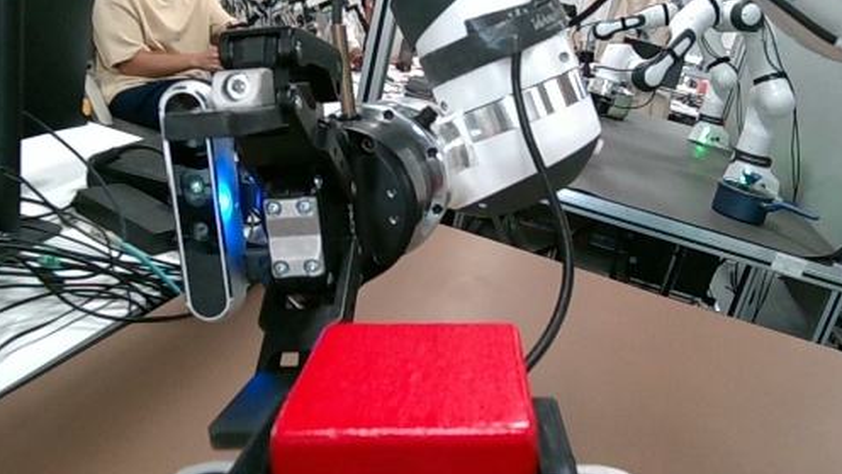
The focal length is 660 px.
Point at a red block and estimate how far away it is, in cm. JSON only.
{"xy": [404, 439], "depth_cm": 11.3}
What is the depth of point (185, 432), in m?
0.613
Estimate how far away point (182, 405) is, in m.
0.647
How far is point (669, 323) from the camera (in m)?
1.132
